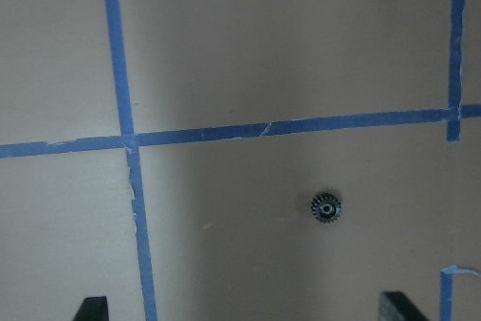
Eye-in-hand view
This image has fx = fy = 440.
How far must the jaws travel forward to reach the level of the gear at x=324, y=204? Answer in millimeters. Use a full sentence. The gear at x=324, y=204 lies ahead of the gripper tips, along the gripper axis, by 177 mm.
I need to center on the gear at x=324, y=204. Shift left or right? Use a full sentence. The lateral correction needed for the gear at x=324, y=204 is to the right.
